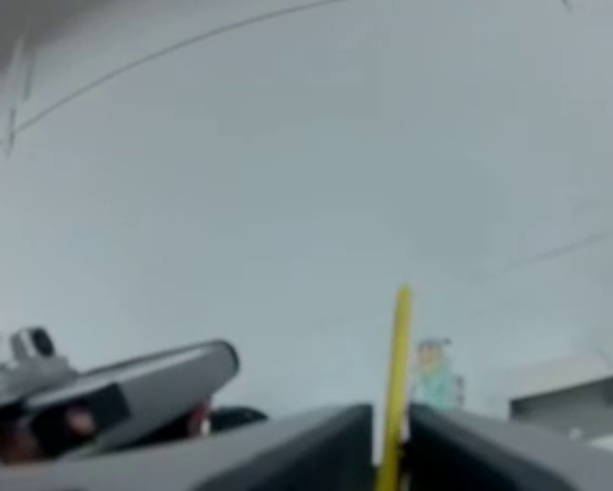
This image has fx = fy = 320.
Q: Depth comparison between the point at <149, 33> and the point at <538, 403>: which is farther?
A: The point at <149, 33>.
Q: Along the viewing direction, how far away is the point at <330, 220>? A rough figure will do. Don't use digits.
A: Ninety-four centimetres.
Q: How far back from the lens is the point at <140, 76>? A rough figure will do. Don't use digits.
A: One hundred eleven centimetres.
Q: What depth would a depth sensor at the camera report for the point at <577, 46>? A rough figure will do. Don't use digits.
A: Eighty-two centimetres.
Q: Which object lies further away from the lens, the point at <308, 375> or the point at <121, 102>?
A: The point at <121, 102>.
